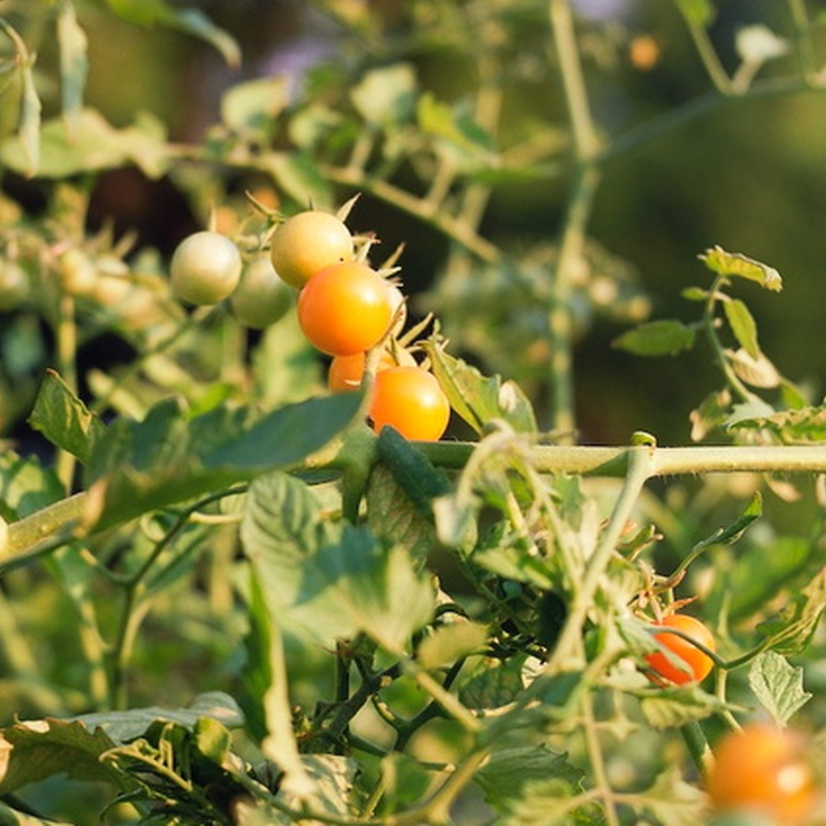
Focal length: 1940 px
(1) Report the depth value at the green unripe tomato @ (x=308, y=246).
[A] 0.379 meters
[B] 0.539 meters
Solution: [A] 0.379 meters
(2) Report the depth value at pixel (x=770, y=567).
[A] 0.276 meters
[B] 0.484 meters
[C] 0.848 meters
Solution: [B] 0.484 meters
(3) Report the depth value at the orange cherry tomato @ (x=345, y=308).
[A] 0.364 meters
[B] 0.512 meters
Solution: [A] 0.364 meters
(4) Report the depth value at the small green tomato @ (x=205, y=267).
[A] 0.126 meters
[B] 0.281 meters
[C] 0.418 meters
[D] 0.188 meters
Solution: [C] 0.418 meters
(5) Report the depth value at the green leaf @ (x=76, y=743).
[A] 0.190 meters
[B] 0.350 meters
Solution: [B] 0.350 meters
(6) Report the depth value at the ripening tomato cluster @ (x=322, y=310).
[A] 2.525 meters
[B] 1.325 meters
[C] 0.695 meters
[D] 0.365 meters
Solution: [D] 0.365 meters
